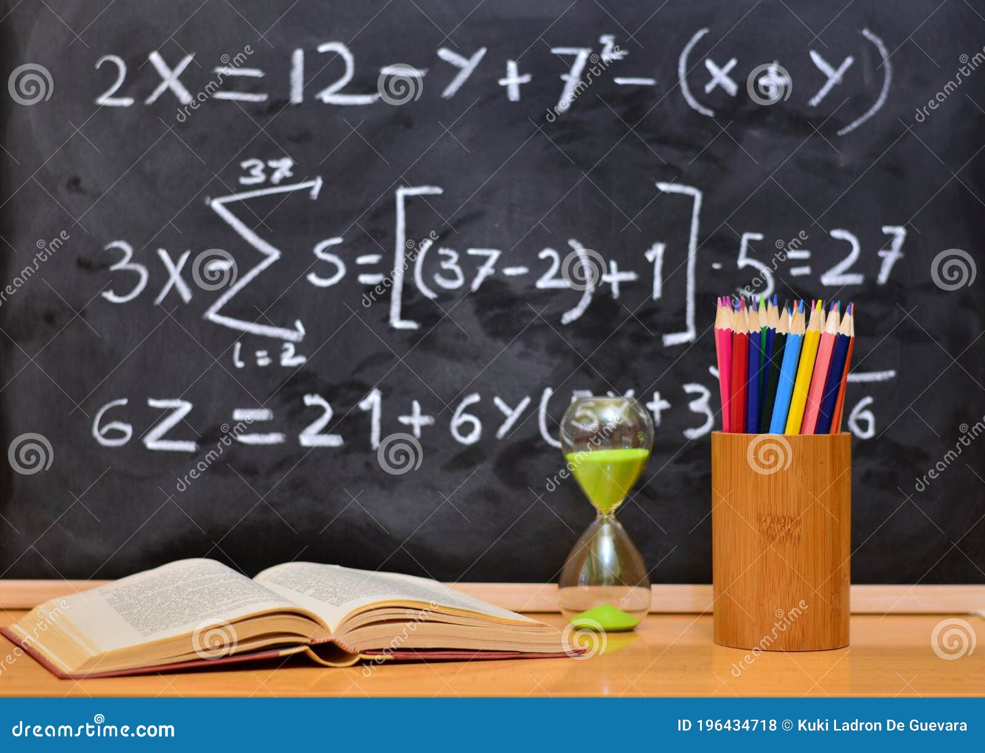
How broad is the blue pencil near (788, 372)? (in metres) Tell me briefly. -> Somewhere near 0.008 metres.
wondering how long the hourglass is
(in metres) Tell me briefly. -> Estimated 0.127 metres.
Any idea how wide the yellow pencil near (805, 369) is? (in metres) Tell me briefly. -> Maybe 0.008 metres.
